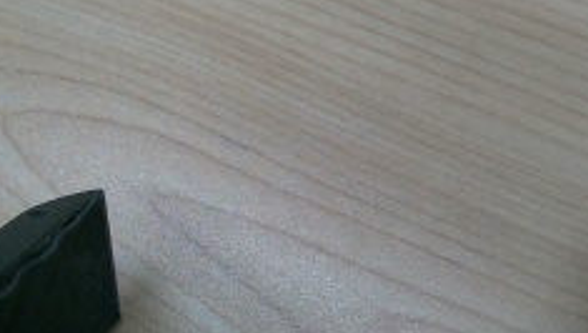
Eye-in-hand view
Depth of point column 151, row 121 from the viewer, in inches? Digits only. 4.5
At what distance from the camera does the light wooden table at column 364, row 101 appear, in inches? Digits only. 4.4
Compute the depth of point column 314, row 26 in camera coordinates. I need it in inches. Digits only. 4.8
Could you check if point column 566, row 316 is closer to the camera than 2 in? No
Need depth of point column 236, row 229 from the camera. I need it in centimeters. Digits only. 10.1
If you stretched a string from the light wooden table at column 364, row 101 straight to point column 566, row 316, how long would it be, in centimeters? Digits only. 5.6
